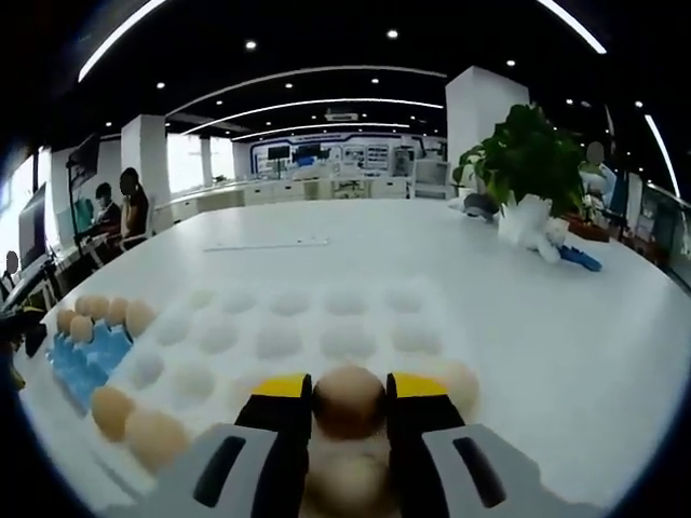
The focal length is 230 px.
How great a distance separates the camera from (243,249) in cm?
45.1

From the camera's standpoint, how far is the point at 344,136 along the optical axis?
5.940 metres

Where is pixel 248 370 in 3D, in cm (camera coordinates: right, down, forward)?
(-6.9, 7.1, 13.5)

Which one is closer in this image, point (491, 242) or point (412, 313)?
point (412, 313)

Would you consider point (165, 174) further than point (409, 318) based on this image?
Yes

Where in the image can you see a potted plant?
(526, 173)

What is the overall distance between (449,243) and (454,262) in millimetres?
110

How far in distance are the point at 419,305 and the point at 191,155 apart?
6627 mm

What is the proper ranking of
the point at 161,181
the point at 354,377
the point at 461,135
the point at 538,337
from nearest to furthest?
the point at 354,377
the point at 538,337
the point at 461,135
the point at 161,181

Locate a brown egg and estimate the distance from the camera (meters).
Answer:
(349, 400), 0.093 meters

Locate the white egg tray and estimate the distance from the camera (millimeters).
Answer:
(313, 324), 184 millimeters

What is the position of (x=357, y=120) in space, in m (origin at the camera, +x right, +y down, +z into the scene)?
(0.252, -4.330, 5.669)

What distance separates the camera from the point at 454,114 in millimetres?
2872

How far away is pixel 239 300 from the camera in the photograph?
0.215 metres

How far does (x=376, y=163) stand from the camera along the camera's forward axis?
20.479 feet

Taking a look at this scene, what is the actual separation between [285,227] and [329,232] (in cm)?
14.7

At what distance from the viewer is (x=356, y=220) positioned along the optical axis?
642 mm

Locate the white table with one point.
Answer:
(605, 345)

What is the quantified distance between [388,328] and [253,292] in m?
0.145

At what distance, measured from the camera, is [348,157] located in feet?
20.280

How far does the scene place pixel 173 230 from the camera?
721 millimetres
